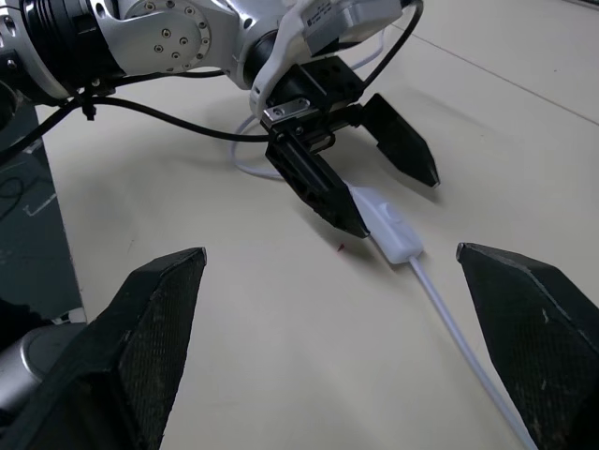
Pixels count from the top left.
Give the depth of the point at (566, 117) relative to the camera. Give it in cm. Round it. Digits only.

30

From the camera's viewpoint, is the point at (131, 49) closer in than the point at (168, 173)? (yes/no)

yes

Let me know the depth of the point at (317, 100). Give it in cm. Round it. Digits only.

24

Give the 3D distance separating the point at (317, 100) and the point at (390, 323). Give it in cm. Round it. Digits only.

14

